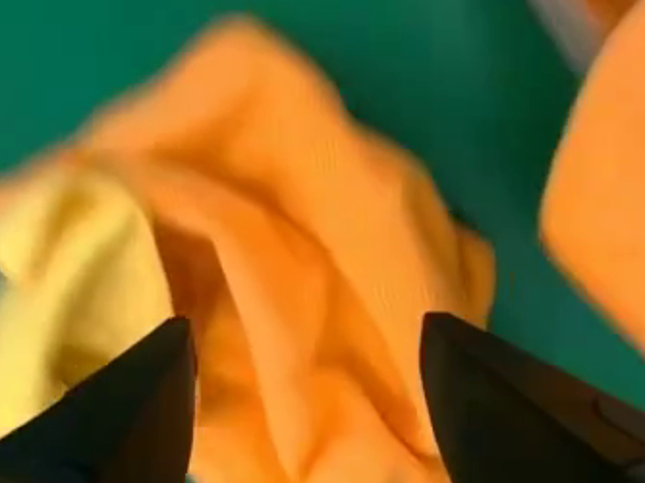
To line up with the yellow towel at column 47, row 288, the gripper should sidestep left.
The horizontal direction the yellow towel at column 47, row 288 must move in the image to reach the loose orange towel at column 294, row 296 is right.
With respect to the green tray at column 16, row 35, the fingertips show up on the right side of the frame.
Looking at the image, the yellow towel at column 47, row 288 is positioned relative to the green tray at column 16, row 35 in this vertical direction: down.
The way the loose orange towel at column 294, row 296 must go, vertically in the frame, to land at the green tray at column 16, row 35 is up.
